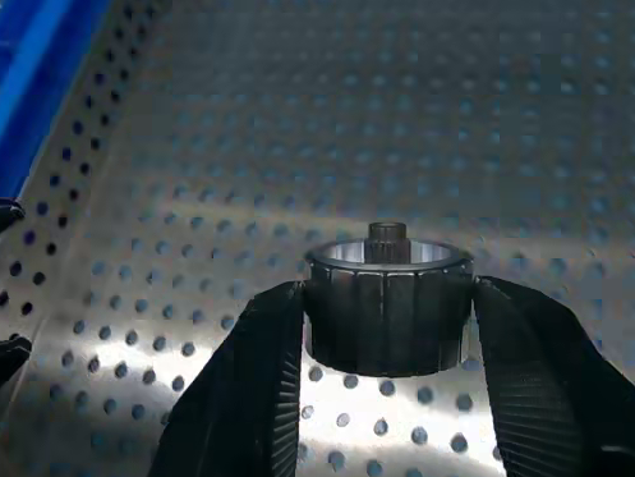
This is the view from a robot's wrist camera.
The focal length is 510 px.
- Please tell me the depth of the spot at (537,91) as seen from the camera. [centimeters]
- 25cm.
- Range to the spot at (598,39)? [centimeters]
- 25cm.
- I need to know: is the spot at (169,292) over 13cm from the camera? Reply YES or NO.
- YES.
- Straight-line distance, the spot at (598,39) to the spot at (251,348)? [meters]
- 0.27m.
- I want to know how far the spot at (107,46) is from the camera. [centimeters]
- 29cm.
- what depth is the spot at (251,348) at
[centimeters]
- 7cm.
